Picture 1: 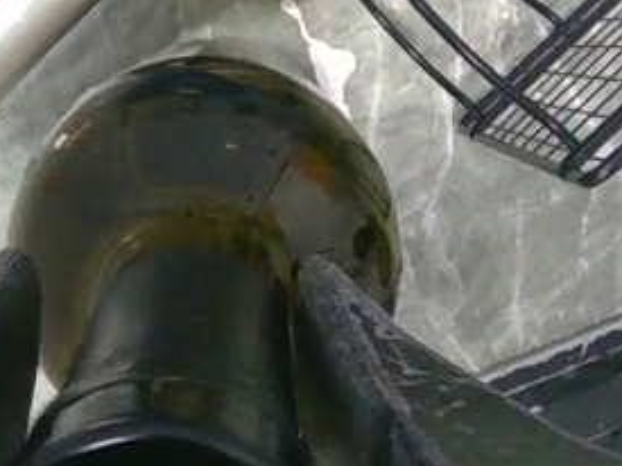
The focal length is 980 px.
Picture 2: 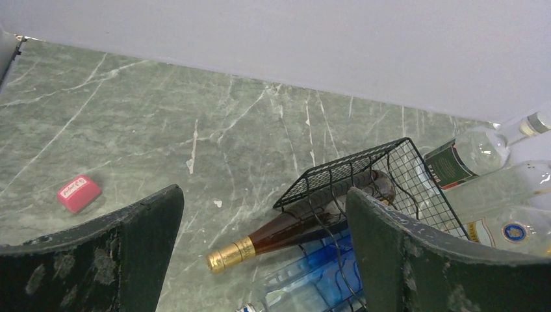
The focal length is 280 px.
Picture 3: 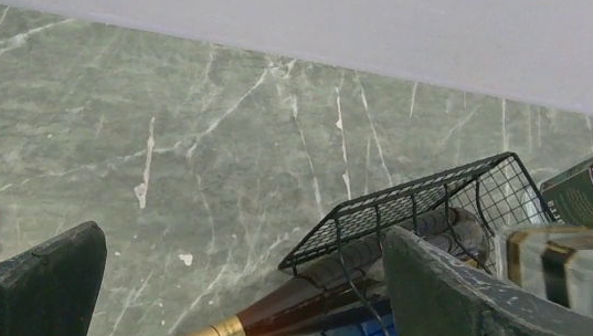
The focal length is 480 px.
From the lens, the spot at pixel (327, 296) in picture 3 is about 407 millimeters away.
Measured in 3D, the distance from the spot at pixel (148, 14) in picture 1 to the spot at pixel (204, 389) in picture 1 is 268 millimeters.
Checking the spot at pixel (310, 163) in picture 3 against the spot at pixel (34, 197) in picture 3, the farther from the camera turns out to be the spot at pixel (310, 163) in picture 3.
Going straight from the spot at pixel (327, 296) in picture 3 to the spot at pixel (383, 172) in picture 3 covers 213 millimeters.
